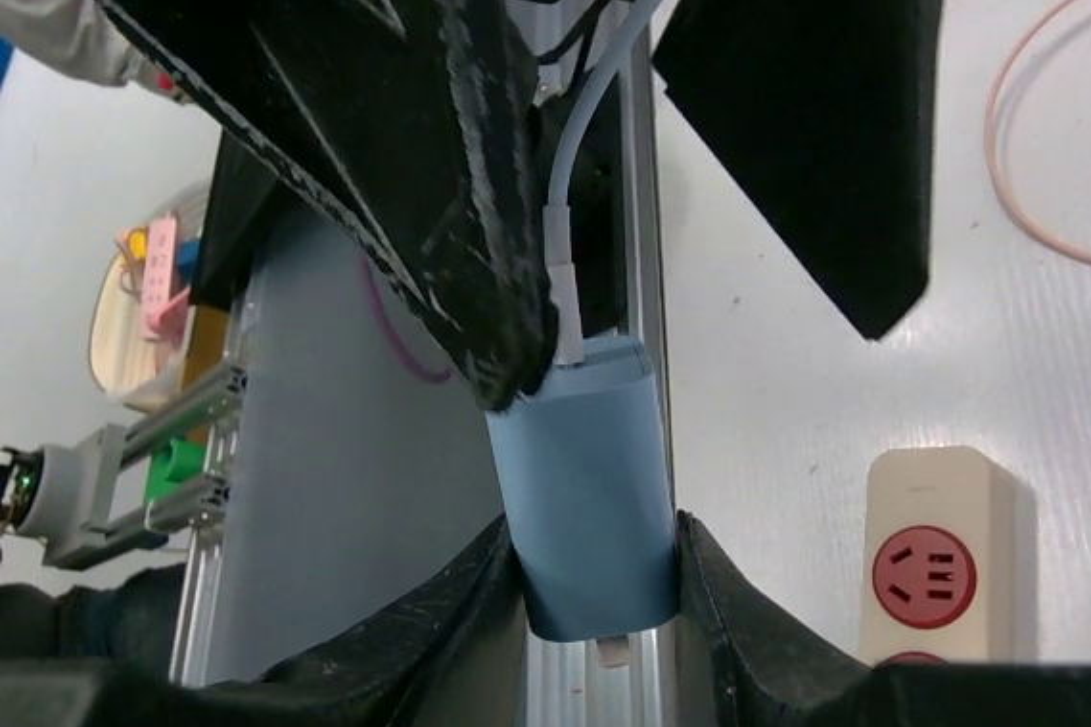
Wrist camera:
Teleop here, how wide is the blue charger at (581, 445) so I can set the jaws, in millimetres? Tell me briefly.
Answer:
The breadth of the blue charger at (581, 445) is about 26 mm.
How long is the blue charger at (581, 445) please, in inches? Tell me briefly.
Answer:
The longest side of the blue charger at (581, 445) is approximately 1.7 in.
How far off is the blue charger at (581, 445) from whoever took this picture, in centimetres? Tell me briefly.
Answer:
The camera sees the blue charger at (581, 445) at a depth of 11.4 cm.
